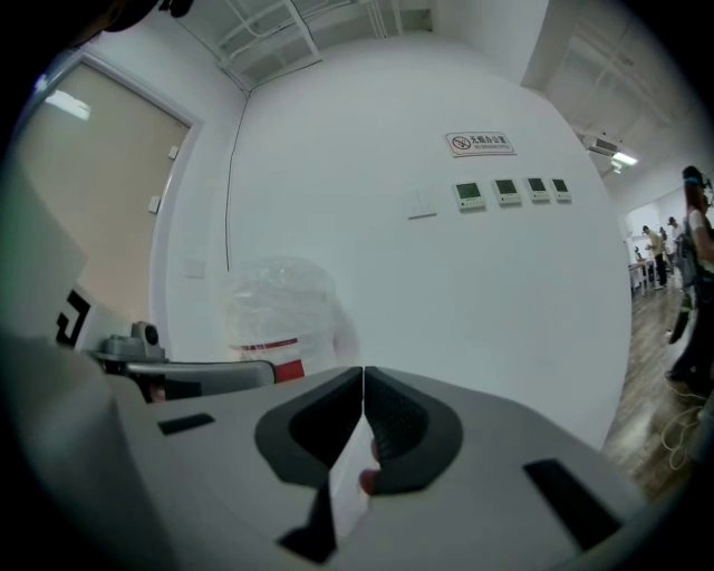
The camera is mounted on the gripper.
What's the distance to the spot at (385, 340) from the camera position? Give it in cm. -> 45.5 cm
How far would I have to move to get from the spot at (259, 288) to the spot at (385, 340) in a straight line? Give it in cm. -> 34.5 cm
What's the distance to the spot at (357, 318) from the camera position? Give it in cm. -> 47.8 cm
What's the z-distance of the spot at (223, 319) from the camera? Give it in cm. -> 27.5 cm
Between the spot at (230, 384) and the spot at (251, 258), what's closest to the camera? -> the spot at (230, 384)
